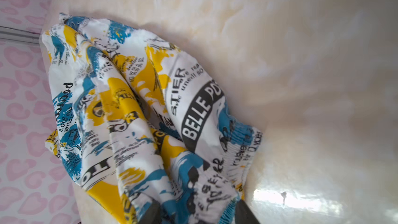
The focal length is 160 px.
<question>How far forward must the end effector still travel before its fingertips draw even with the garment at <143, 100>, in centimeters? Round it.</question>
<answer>It's 12 centimeters.</answer>
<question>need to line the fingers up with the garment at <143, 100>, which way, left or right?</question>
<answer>That's left.</answer>
